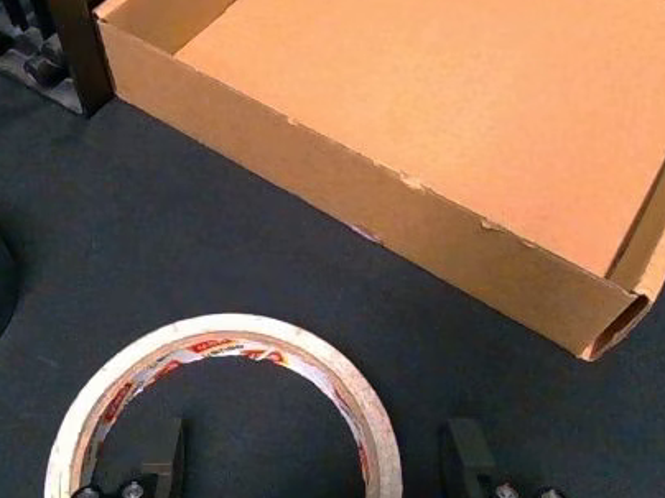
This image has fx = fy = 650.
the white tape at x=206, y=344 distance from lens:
194mm
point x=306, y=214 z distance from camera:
227mm
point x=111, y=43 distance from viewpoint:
227mm
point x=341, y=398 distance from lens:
187mm
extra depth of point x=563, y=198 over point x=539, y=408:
43mm
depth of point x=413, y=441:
186mm
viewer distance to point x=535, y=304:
197mm
